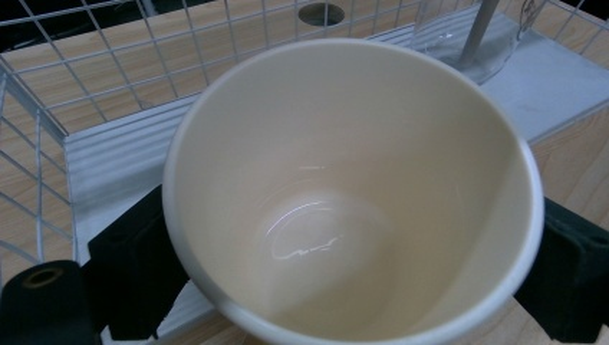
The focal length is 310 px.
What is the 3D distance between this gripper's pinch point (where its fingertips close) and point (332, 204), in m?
0.03

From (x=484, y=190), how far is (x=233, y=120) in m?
0.07

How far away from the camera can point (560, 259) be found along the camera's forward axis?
6.5cm

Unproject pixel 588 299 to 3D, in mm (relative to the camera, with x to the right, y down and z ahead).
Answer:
(57, 26, 63)

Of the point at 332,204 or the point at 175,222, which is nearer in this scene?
the point at 175,222

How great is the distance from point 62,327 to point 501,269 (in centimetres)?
7.9

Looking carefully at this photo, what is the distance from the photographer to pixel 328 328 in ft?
0.35

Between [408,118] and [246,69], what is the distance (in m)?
0.05

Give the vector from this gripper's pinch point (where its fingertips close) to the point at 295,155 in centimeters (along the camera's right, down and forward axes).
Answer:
(-1.3, -1.4, 0.5)

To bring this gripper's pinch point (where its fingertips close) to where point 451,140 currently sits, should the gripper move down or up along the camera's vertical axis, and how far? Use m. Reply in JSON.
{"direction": "up", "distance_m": 0.017}

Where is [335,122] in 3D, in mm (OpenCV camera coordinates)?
(11, -18, 111)

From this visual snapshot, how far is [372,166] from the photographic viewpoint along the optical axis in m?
0.12

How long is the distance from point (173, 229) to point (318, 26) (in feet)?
0.99

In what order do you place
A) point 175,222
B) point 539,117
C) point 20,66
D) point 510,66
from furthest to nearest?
point 20,66, point 510,66, point 539,117, point 175,222

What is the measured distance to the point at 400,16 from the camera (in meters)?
0.32

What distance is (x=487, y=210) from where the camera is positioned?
81mm

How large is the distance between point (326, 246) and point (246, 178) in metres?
0.05

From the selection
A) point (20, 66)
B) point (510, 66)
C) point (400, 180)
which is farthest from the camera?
point (20, 66)

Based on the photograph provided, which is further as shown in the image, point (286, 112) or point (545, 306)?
point (286, 112)

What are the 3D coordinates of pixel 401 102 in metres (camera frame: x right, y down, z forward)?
(0.031, -0.022, 0.099)

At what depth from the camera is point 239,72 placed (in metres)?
0.09

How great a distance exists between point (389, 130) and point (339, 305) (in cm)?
6.5

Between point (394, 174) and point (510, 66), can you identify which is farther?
point (510, 66)

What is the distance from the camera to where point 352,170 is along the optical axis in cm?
12.9

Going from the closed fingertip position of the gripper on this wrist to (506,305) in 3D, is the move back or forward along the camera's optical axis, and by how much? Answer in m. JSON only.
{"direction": "forward", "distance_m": 0.048}

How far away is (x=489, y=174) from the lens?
8.3 cm

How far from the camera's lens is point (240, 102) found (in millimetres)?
90
